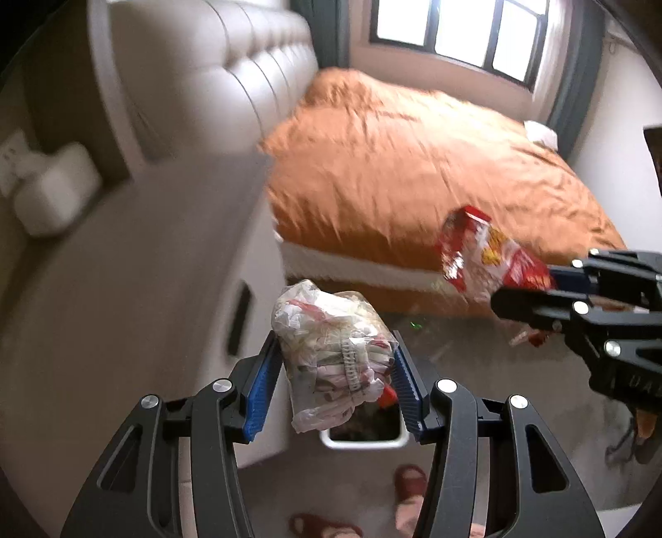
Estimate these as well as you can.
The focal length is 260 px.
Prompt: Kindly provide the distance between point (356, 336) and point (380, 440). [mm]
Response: 564

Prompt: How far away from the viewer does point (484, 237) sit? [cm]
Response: 10.6

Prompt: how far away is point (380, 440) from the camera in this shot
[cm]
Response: 50.8

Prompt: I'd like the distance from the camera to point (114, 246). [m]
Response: 0.175

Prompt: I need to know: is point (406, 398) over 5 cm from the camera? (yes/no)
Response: yes

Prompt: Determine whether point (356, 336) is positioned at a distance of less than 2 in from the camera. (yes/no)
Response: no

